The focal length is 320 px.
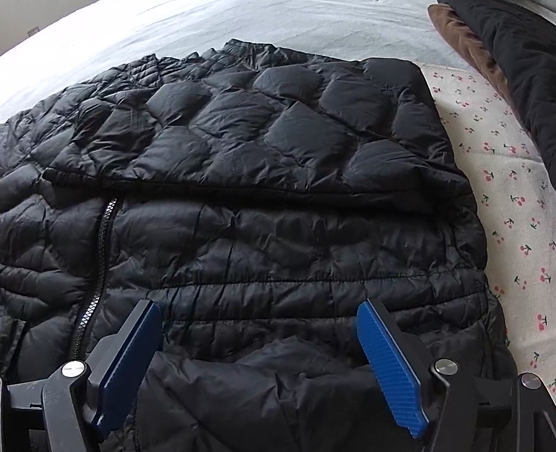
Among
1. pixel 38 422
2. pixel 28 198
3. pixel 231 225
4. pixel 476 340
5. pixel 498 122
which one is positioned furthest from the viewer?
pixel 498 122

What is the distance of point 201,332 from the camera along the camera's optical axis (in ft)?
0.602

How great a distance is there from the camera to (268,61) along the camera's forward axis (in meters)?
0.370

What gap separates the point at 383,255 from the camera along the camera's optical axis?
206mm

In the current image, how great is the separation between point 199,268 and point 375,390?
5.17 inches

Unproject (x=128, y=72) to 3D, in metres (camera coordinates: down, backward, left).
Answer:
(-0.225, -0.395, 0.217)

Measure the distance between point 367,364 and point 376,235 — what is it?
0.085m

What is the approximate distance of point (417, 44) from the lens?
1.441ft

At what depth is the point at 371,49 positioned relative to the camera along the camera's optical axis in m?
0.424

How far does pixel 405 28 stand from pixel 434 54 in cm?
11.6

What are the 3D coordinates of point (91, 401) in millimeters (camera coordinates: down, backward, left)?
(44, -62, 46)

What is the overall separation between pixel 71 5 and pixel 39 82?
1.763 meters

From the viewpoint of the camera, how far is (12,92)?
500 mm

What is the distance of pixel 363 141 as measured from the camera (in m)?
0.255

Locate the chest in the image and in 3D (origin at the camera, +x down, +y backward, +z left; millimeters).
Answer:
(285,124), at (-84, -259, -7)

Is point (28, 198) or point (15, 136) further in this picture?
point (15, 136)

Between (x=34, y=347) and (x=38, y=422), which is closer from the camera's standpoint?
(x=38, y=422)

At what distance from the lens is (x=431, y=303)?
180 mm
